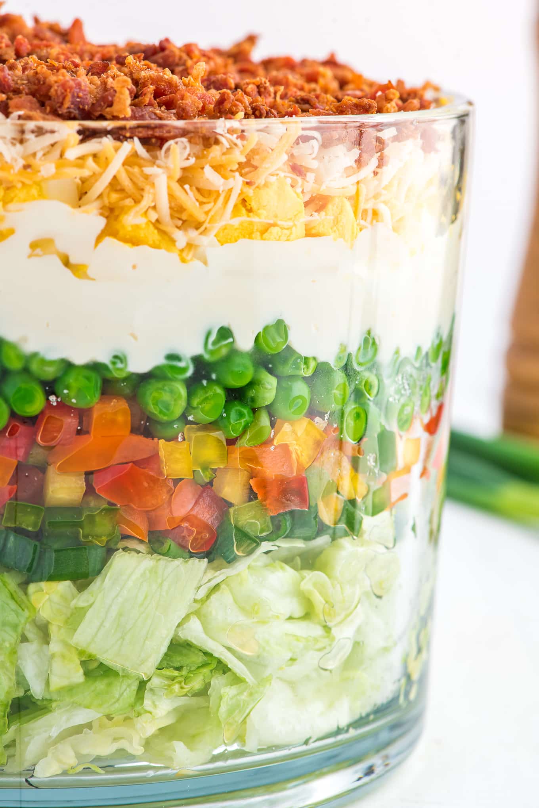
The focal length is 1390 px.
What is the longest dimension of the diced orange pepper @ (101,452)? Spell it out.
two centimetres
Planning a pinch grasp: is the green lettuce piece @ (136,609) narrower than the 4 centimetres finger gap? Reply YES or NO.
YES
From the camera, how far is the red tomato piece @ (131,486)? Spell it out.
twenty-five centimetres
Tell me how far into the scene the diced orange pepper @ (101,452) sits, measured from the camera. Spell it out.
twenty-four centimetres
